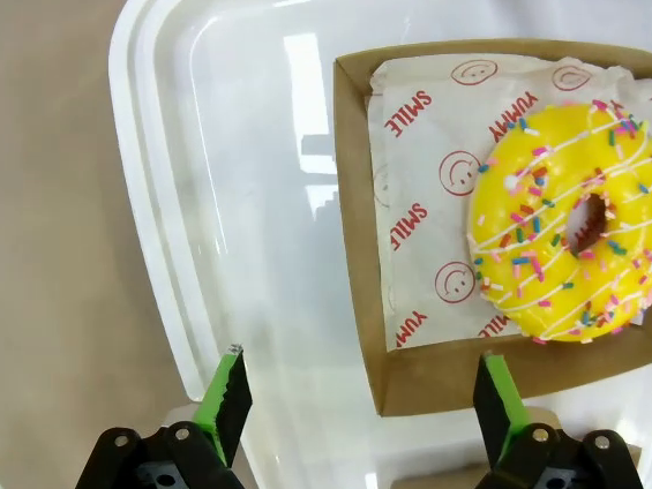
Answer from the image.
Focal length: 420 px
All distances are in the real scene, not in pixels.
[INFO] Euclidean distance the spot at (24,74) to the spot at (463,213): 23 centimeters.
[INFO] the spot at (463,213) depth from viewpoint: 16 centimeters.
[INFO] more distant: the spot at (421,331) or the spot at (608,147): The spot at (421,331).
[INFO] line length the spot at (421,331) to the spot at (608,147): 11 centimeters.
[INFO] sensor-to-spot at (24,74) distance: 17 centimeters.
[INFO] estimated depth of the spot at (452,303): 17 centimeters.
[INFO] viewer distance to the spot at (388,218): 17 centimeters.
